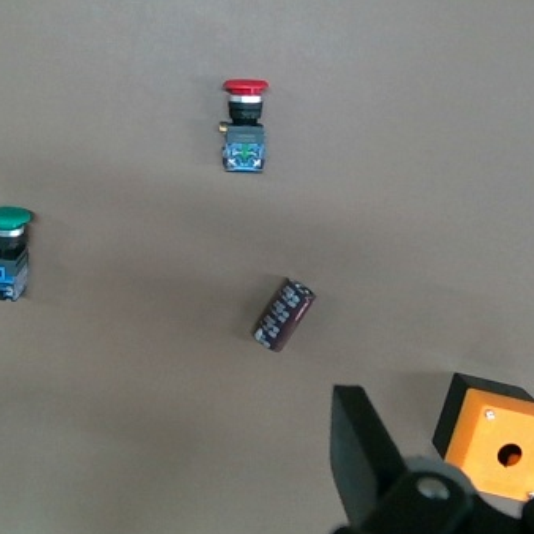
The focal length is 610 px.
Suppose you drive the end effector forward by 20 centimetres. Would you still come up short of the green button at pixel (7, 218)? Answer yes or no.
yes
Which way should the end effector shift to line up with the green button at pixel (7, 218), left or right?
left
